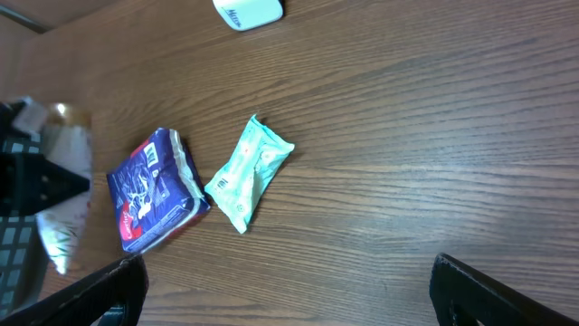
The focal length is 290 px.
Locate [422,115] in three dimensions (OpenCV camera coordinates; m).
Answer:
(0.142, -0.048, 0.307)

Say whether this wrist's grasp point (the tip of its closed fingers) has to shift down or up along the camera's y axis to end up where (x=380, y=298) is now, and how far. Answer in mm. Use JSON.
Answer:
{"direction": "down", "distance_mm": 101}

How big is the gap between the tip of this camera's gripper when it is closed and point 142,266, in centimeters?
4.7

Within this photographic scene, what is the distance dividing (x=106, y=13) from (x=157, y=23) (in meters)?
0.197

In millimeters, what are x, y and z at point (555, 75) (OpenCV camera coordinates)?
(243, -77, 262)

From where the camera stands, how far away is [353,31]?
36.2cm

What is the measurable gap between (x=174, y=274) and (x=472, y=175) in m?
0.390

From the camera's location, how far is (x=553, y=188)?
0.812ft

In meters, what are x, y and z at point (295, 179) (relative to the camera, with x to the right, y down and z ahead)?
(0.011, 0.022, 0.357)

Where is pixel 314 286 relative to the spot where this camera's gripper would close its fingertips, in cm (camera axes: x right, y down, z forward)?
(3.1, 10.3, 22.7)

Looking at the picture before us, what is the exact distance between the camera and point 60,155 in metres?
0.353

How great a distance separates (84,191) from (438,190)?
422 millimetres

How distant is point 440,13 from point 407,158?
16.6cm

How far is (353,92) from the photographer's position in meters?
0.346

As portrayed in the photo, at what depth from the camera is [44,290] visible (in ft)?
1.777

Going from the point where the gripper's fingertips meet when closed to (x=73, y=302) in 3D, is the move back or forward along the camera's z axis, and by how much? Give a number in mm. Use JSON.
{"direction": "back", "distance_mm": 30}

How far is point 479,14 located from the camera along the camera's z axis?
30.1 centimetres

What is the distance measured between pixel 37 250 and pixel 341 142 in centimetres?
59.3

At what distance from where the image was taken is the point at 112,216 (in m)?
0.496

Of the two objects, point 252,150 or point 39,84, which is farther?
point 39,84

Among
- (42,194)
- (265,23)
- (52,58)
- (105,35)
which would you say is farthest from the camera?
(52,58)

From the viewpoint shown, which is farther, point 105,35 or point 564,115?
point 105,35

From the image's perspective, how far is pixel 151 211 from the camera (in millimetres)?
375

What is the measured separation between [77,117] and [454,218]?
454mm

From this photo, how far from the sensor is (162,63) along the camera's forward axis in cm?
51.8

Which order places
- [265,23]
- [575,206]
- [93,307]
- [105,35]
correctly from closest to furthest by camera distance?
[93,307] → [575,206] → [265,23] → [105,35]
